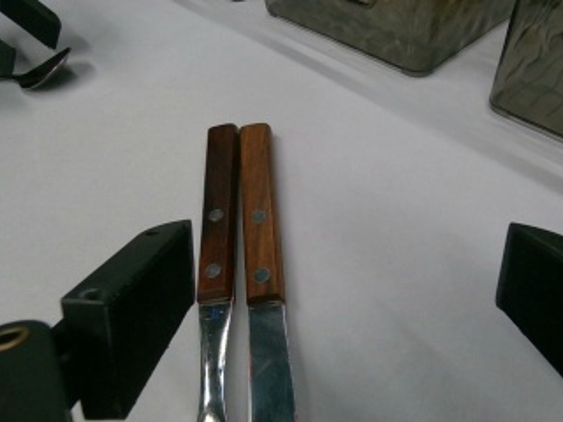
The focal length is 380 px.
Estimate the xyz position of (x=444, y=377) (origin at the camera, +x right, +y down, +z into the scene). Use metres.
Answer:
(0.050, 0.051, 0.114)

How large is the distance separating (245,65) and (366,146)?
0.369ft

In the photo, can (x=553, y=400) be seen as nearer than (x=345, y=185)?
Yes

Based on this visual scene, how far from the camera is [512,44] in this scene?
16.0 centimetres

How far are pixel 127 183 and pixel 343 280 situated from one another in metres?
0.12

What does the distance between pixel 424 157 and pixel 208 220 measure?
0.332 feet

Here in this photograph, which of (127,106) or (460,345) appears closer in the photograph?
(460,345)

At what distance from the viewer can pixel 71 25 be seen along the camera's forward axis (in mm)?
342

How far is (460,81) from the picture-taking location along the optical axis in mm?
204

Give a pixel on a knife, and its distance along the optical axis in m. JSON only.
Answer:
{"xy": [259, 210], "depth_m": 0.157}

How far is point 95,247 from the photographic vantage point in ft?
0.57

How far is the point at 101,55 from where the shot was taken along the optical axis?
11.65 inches

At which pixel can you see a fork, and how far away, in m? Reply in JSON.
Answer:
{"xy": [217, 210], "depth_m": 0.162}

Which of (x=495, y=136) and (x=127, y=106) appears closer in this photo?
(x=495, y=136)

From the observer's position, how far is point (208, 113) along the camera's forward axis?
0.22 meters

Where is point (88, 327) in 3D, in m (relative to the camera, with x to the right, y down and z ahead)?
(-0.031, 0.019, 0.063)

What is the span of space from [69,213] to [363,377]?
155mm

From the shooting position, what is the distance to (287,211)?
0.17m

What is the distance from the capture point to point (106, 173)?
0.672ft
